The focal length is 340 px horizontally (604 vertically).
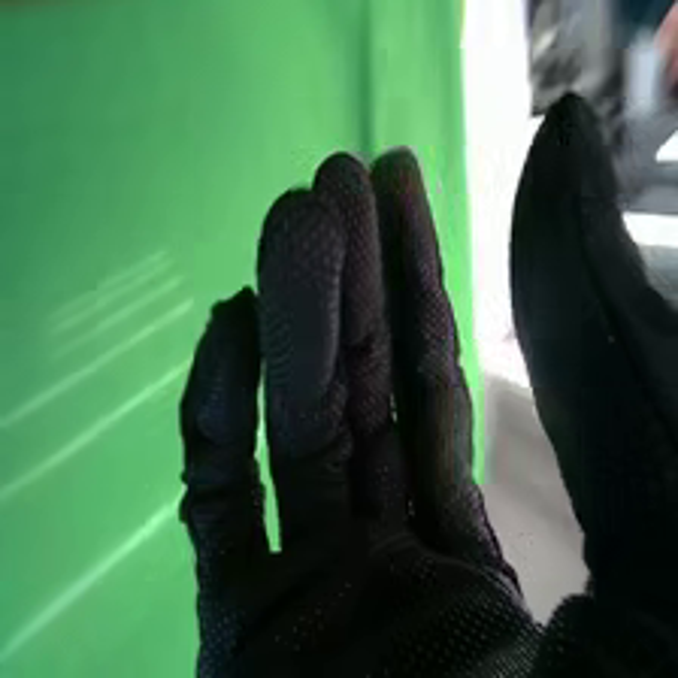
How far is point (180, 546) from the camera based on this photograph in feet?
1.759

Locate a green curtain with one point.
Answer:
(122, 228)
